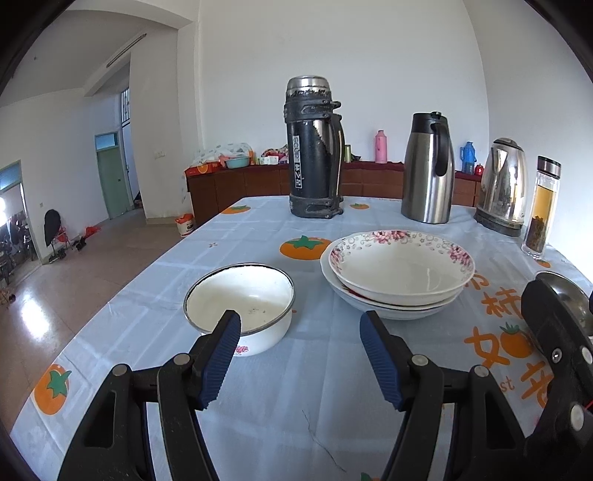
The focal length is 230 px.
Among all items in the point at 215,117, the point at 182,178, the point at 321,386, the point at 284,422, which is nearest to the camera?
the point at 284,422

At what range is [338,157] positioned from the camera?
1.446 ft

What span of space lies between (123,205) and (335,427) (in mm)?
6412

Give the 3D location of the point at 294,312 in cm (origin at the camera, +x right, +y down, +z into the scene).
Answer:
(-0.5, 6.2, 24.1)

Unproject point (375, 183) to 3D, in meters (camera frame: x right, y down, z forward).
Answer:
(0.711, -0.665, 1.974)

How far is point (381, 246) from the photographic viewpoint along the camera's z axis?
309 mm

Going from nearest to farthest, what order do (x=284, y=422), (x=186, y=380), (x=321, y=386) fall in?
(x=186, y=380)
(x=284, y=422)
(x=321, y=386)

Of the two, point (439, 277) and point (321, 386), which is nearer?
point (321, 386)

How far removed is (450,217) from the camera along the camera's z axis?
0.491 m

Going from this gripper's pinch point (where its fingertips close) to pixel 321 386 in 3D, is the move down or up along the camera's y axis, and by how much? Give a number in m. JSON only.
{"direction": "down", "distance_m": 0.069}

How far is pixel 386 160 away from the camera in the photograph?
209.0 centimetres

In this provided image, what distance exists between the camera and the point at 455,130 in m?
1.794

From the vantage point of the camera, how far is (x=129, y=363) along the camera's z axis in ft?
0.547

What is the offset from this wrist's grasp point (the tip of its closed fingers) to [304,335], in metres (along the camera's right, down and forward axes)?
(0.006, 0.042, 0.080)

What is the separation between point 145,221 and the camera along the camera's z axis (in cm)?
353.4

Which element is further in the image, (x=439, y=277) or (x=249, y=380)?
(x=439, y=277)

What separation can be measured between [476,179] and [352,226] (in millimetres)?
2163

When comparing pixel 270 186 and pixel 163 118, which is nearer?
pixel 270 186

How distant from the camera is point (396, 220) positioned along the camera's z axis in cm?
47.8

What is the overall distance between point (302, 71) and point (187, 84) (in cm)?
156.4

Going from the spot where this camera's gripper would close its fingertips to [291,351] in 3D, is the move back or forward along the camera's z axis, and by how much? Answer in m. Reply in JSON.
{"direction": "forward", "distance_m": 0.063}

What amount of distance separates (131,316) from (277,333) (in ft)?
0.687

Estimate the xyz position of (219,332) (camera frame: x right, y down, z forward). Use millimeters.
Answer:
(-35, 34, 91)

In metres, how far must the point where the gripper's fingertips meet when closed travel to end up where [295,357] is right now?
0.079

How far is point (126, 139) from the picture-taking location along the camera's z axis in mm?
3887

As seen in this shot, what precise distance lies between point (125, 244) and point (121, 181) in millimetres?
3073

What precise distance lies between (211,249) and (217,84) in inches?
114.20
